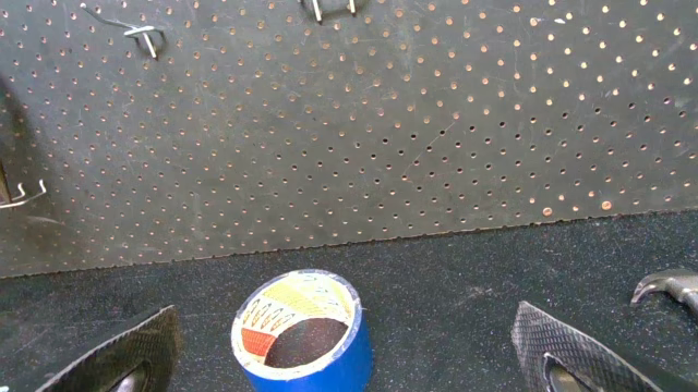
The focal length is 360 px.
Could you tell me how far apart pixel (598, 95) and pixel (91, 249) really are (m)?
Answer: The actual distance between pixel (598, 95) and pixel (91, 249) is close to 0.54 m.
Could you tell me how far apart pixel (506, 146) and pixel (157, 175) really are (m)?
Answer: The actual distance between pixel (506, 146) and pixel (157, 175) is close to 0.34 m.
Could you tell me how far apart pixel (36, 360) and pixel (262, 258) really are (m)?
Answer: The actual distance between pixel (36, 360) and pixel (262, 258) is close to 0.21 m.
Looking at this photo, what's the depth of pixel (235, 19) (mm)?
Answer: The camera sees pixel (235, 19) at a depth of 298 mm.
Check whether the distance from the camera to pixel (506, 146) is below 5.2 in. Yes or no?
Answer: No
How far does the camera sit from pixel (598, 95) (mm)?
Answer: Along the camera's viewing axis, pixel (598, 95) is 288 mm out.
